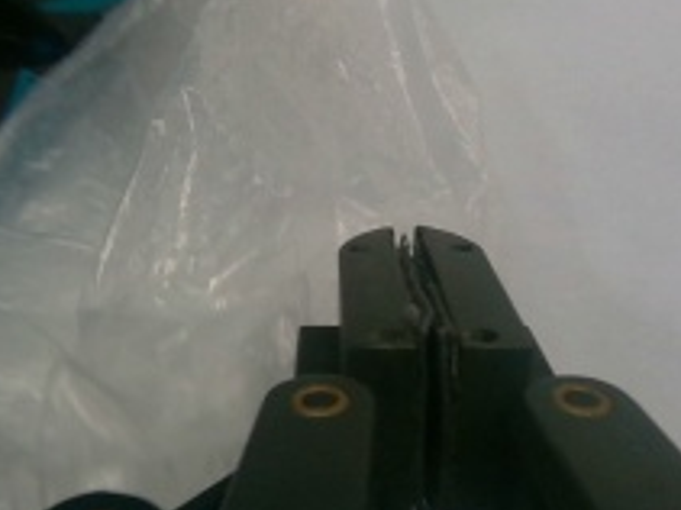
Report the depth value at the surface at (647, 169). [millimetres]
174 millimetres.

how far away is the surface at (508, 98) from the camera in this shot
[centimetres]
18.6 centimetres.

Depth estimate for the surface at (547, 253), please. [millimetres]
166 millimetres.

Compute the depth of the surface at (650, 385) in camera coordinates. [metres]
0.151 metres.

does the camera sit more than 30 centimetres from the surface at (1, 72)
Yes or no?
No.

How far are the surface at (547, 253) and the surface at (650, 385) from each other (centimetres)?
3.7 centimetres.

